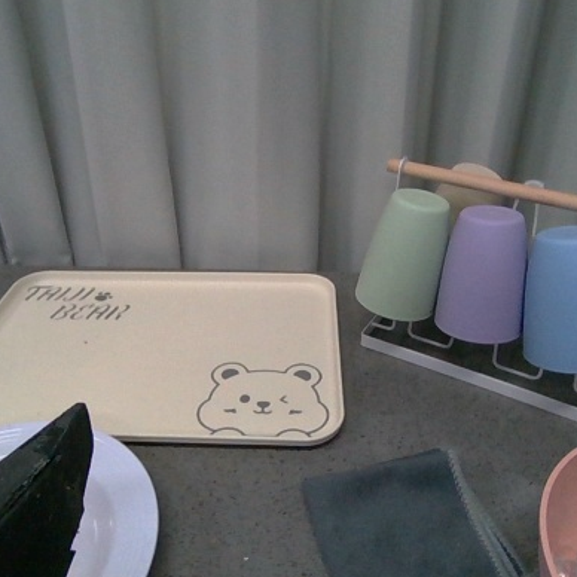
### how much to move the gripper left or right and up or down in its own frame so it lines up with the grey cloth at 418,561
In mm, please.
right by 86 mm, down by 285 mm

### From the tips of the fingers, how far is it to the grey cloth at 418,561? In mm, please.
344 mm

